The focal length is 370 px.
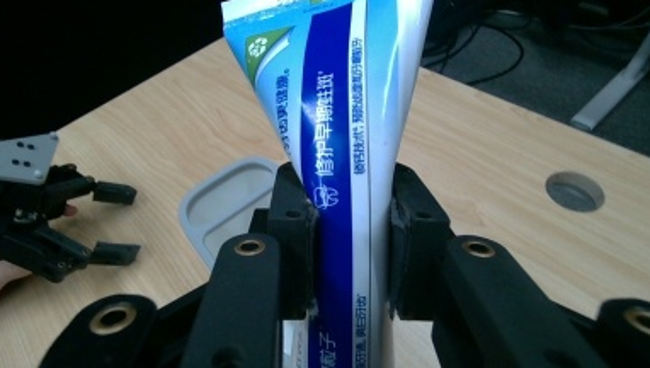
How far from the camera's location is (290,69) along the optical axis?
87mm

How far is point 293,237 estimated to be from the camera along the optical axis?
0.08 m

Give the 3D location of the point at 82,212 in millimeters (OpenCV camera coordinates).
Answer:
(-268, 31, 398)

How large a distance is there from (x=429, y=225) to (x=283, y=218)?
0.098 feet

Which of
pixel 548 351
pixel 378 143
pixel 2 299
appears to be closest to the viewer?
pixel 548 351

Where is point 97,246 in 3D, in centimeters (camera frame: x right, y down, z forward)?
(-20.5, 5.6, 32.5)

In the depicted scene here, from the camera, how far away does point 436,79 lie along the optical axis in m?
0.48

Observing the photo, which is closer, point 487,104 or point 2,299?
point 2,299

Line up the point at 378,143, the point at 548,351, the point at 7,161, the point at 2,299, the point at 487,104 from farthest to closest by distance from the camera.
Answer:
the point at 487,104, the point at 2,299, the point at 7,161, the point at 378,143, the point at 548,351

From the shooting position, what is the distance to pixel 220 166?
0.42m

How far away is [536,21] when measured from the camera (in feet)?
5.36

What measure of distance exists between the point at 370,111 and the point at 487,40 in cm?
175.4

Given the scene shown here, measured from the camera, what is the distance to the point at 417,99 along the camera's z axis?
0.46 metres

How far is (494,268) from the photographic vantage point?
2.66 inches

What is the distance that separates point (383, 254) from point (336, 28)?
53 millimetres

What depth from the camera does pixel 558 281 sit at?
0.31 meters

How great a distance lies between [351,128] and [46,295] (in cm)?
38.9

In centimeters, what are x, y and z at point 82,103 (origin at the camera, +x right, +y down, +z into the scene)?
(-43.8, -14.6, 64.7)

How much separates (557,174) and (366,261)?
368mm

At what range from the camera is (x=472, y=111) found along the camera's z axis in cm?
43.9

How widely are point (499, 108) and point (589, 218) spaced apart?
0.521 feet

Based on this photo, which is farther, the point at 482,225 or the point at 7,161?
the point at 482,225
